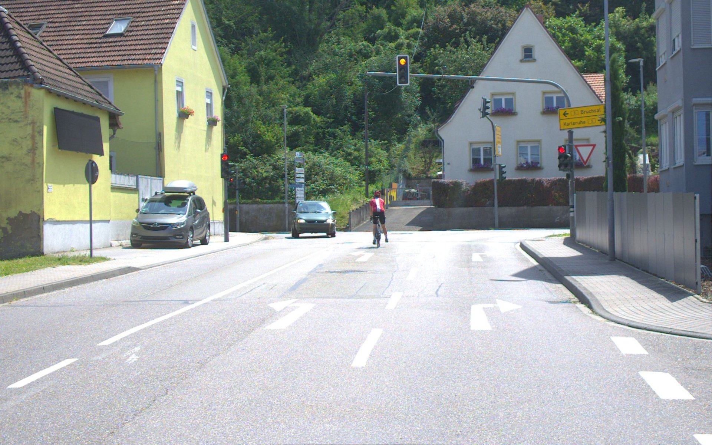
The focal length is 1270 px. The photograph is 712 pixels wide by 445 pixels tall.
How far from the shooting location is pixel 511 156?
68972mm

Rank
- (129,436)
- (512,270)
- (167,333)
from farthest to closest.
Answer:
(512,270) → (167,333) → (129,436)

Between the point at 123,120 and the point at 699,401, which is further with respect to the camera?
the point at 123,120

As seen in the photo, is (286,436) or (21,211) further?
(21,211)

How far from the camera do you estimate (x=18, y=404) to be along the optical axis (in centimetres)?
971

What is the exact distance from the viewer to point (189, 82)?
152ft

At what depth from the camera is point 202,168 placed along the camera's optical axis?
156 ft

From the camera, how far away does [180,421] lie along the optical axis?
8.82 metres

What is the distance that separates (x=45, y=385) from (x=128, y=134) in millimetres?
34873

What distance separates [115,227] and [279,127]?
3431cm

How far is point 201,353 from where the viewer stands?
12.8 meters

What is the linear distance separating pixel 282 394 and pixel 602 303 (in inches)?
356

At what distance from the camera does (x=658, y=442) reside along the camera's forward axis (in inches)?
317

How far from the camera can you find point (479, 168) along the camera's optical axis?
69.2m

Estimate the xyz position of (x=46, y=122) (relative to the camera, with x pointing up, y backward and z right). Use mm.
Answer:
(2507, -33774, -8158)

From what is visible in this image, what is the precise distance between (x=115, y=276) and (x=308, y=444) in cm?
1815

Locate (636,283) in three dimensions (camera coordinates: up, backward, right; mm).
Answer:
(-1074, -20986, 4670)

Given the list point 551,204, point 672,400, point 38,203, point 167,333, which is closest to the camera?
point 672,400

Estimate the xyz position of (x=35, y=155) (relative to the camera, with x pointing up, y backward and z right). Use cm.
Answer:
(165, -3389, -848)

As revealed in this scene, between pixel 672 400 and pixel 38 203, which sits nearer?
pixel 672 400

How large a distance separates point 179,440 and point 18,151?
27.4 meters

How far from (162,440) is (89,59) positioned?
126 feet

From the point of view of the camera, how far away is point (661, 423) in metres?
8.70
